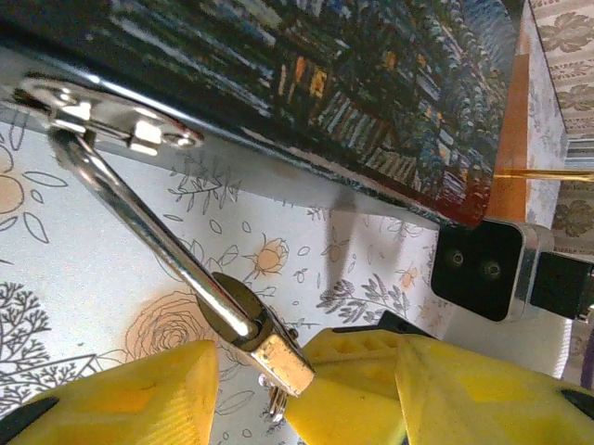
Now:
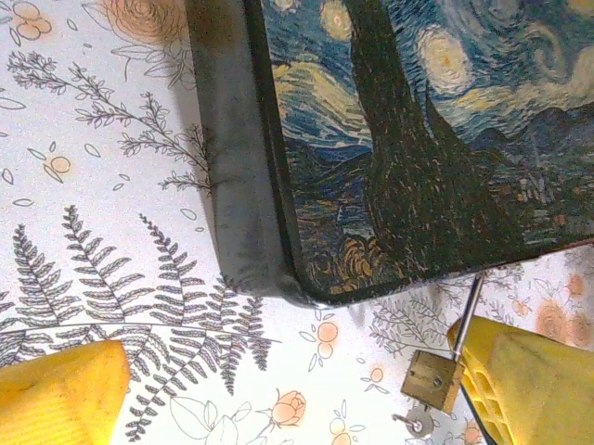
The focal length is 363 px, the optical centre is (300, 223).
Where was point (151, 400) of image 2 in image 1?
out of view
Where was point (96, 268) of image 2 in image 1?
out of view
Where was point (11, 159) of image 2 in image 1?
out of view
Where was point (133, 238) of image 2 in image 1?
out of view
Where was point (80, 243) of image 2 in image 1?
out of view
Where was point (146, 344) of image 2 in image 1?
out of view
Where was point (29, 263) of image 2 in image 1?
out of view
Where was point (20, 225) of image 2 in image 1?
out of view
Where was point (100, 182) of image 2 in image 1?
out of view
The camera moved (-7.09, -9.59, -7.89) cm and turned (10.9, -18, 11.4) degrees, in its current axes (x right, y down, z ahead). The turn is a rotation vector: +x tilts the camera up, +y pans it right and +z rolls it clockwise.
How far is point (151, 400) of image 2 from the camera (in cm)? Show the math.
Same point in image 1: out of view, so can't triangulate
Depth ≈ 16.1 cm
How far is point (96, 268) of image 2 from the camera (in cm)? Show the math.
Same point in image 1: out of view, so can't triangulate
Depth ≈ 15.9 cm
